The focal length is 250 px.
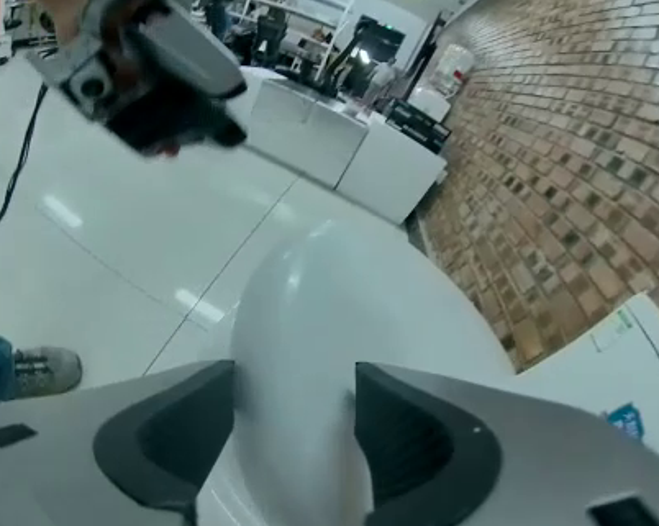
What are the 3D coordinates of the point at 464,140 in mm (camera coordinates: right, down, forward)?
(890, -761, 1396)

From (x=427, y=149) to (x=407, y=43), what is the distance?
4298mm

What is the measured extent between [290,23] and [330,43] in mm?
916

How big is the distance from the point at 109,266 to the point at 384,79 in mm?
5267

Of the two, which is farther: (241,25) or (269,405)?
(241,25)

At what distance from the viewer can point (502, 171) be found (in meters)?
0.955

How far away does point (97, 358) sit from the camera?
16.19 inches

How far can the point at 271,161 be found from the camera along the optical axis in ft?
4.760

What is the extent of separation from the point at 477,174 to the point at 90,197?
5.660ft

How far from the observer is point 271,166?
140.6 cm

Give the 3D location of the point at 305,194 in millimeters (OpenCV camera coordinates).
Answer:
(-131, -391, 1358)

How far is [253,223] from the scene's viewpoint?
0.985m

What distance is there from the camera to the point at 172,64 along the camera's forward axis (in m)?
0.103

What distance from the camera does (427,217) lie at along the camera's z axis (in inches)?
58.95

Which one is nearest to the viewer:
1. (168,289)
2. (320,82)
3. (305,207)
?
(168,289)

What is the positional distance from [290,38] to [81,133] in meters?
4.446

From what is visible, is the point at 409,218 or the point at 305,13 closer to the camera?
the point at 409,218

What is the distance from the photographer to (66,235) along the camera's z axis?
0.516 metres

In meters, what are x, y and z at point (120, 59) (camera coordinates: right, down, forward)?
(-0.143, -0.142, 0.101)

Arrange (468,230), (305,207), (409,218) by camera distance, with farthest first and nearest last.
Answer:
(409,218) → (305,207) → (468,230)

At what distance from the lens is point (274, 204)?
1151mm

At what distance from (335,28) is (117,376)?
18.064ft

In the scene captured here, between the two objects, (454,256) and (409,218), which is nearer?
(454,256)
